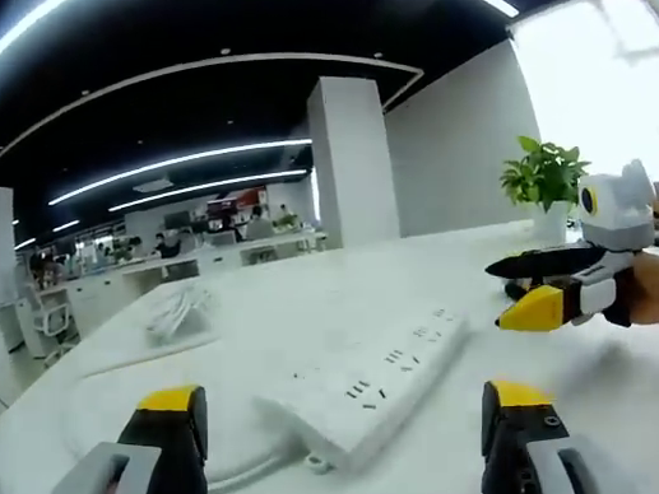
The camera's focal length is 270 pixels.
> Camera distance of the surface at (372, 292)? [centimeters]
44.3cm
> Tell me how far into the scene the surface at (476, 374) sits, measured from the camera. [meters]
0.172m
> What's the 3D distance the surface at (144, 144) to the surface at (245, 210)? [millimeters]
2307mm
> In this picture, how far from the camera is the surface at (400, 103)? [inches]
130.4in
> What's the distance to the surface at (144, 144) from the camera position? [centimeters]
330.6cm
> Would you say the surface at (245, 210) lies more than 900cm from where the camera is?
no
